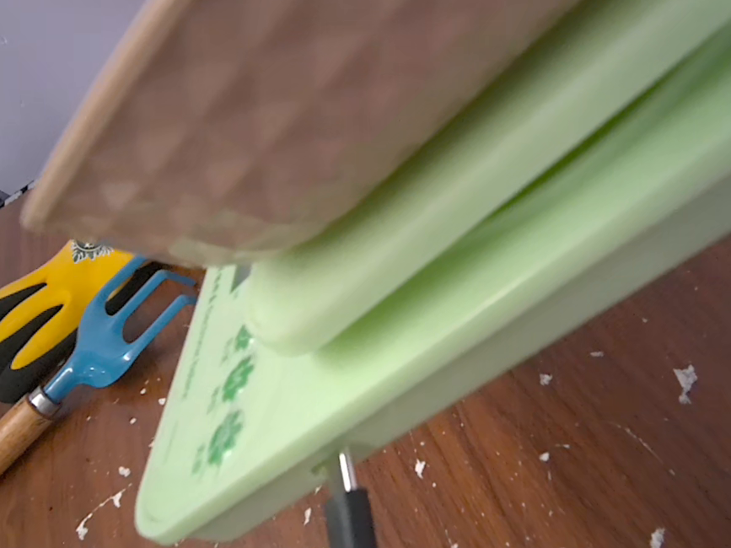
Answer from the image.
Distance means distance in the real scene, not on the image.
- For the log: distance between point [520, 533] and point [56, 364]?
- 316 millimetres
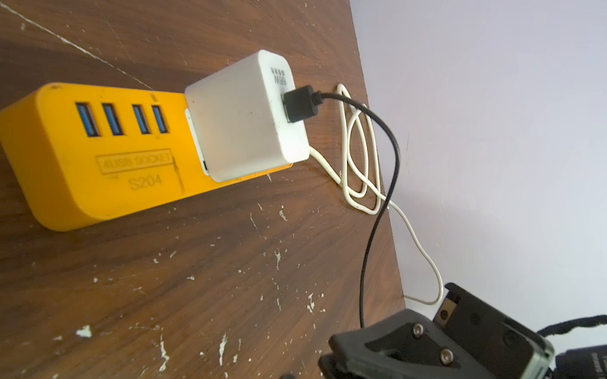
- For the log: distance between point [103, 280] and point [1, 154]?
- 59 millimetres
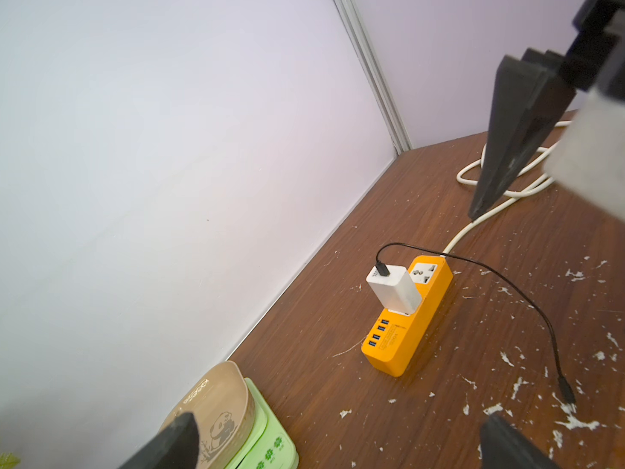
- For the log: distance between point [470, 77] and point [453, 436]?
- 631 millimetres
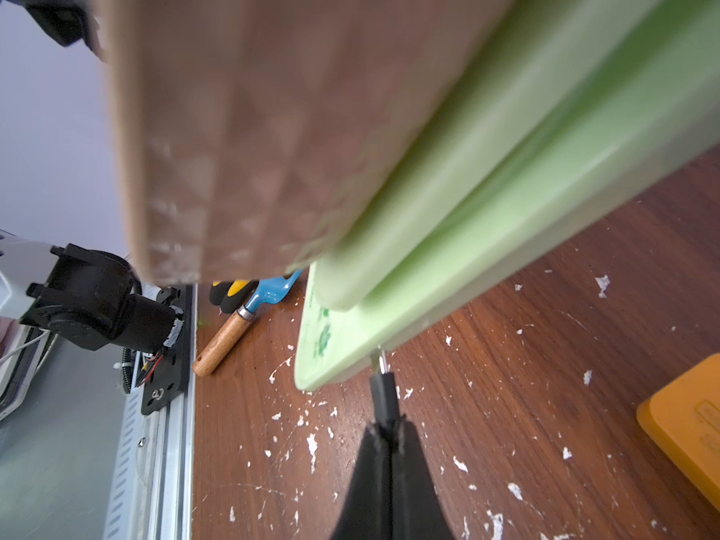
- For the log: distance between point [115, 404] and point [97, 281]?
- 199 millimetres
